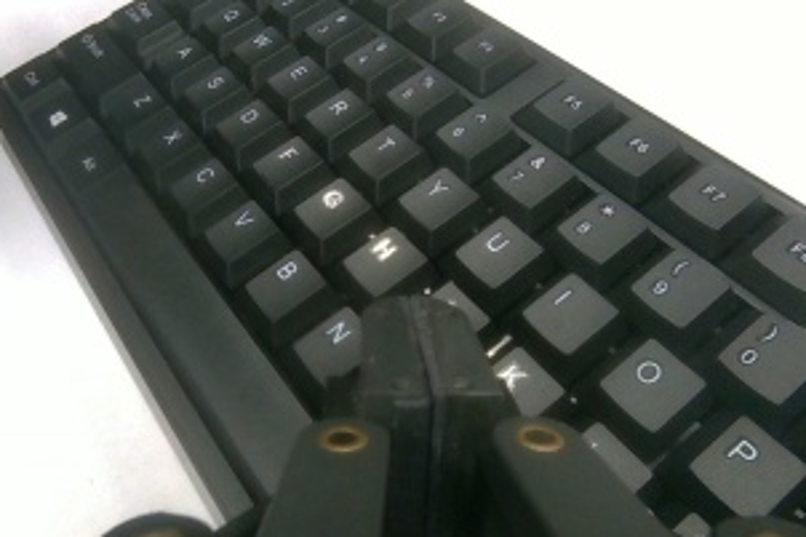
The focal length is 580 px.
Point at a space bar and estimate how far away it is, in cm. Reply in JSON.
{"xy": [252, 415], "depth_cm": 11.1}
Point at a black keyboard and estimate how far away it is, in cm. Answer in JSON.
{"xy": [305, 150], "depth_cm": 14.0}
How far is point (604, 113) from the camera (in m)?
0.13
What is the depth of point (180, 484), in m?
0.12
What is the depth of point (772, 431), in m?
0.10
